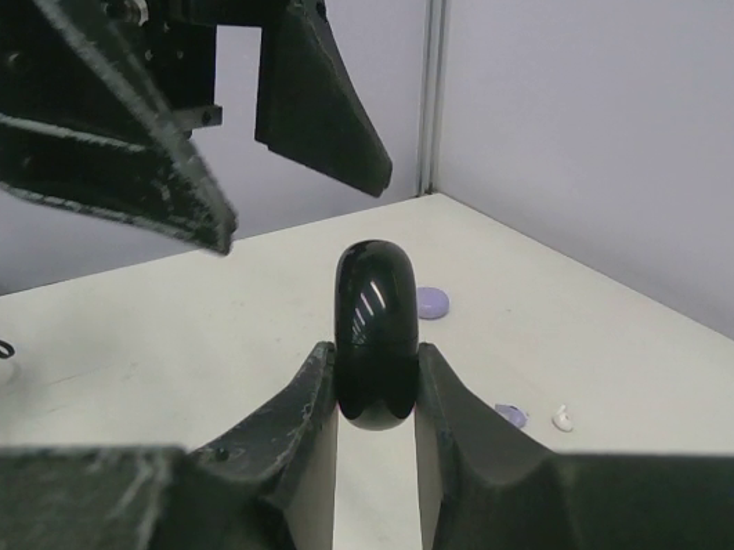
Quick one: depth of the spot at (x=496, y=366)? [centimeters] About 54.7 cm.
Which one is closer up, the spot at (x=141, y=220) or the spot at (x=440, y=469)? The spot at (x=440, y=469).
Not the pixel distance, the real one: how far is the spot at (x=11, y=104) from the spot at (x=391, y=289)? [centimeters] About 12.8 cm.
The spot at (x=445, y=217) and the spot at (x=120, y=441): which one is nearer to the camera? The spot at (x=120, y=441).
